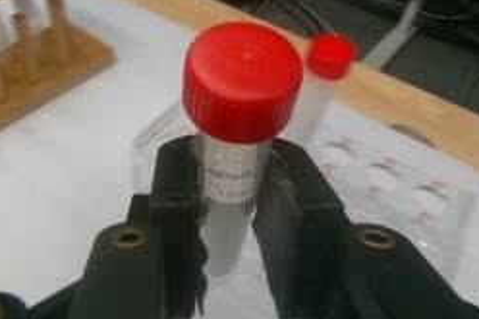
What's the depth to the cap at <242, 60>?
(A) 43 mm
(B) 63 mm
(B) 63 mm
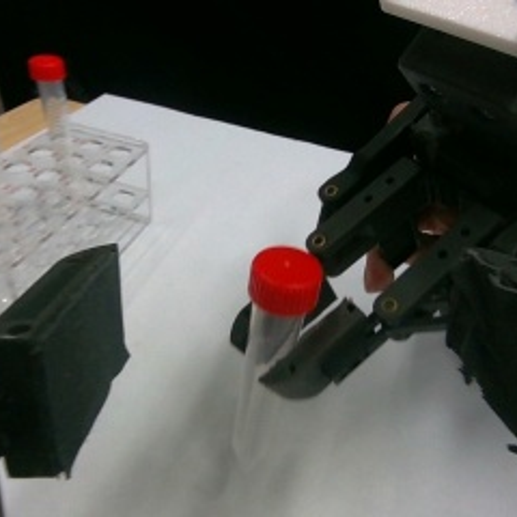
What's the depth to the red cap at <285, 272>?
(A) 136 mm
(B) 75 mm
(A) 136 mm
